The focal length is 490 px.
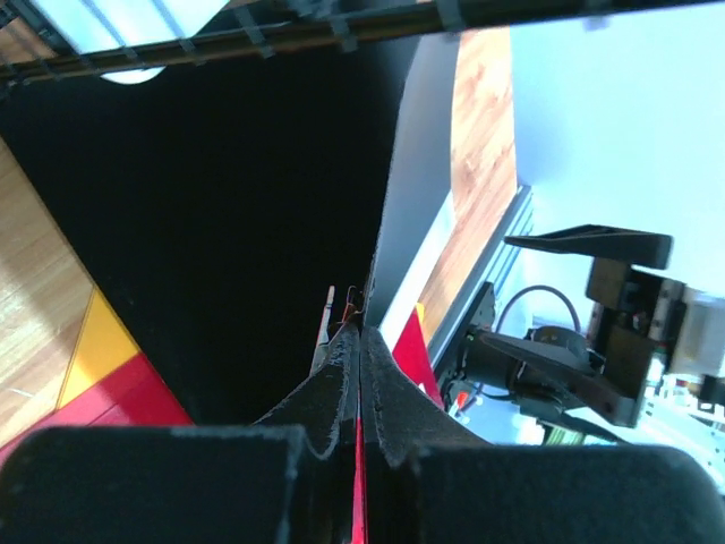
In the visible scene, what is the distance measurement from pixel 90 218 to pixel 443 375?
0.433m

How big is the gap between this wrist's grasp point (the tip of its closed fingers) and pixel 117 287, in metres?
0.118

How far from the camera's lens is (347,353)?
0.377ft

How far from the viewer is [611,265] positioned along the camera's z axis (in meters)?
0.369

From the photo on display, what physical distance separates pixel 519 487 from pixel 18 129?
0.195 meters

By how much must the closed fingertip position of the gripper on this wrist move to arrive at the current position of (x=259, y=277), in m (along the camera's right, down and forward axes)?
(-0.056, -0.016, 0.122)

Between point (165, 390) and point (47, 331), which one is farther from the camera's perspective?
point (165, 390)

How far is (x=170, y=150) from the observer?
0.217m

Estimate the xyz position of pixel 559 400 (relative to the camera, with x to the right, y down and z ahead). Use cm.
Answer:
(20.2, 13.2, 50.0)

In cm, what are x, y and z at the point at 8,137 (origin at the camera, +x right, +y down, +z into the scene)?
(-11.9, -4.5, 16.3)

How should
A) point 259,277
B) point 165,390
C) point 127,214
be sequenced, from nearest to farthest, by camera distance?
point 127,214 < point 165,390 < point 259,277

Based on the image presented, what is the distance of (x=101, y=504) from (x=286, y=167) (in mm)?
258

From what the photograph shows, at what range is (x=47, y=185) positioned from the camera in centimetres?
17.6

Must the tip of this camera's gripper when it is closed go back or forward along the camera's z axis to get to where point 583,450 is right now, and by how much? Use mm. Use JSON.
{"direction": "back", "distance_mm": 115}

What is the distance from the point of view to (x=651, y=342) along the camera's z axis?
1.033 feet

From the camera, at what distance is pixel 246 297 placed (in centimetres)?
26.6

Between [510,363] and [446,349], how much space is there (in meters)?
0.071

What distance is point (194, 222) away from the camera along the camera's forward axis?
0.764 ft

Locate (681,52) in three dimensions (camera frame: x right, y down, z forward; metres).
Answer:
(0.372, -0.256, 0.566)

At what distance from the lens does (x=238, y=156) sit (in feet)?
0.817

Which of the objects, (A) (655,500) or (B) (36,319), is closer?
(A) (655,500)

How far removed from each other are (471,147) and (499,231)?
18.4 centimetres

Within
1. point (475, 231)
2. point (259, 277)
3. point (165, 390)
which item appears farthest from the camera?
point (475, 231)

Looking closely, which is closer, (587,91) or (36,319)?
(36,319)

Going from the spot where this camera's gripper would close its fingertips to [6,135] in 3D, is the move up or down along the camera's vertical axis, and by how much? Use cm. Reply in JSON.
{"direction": "up", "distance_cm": 6.4}

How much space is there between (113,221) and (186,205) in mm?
35

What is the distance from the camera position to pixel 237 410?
26.9 centimetres
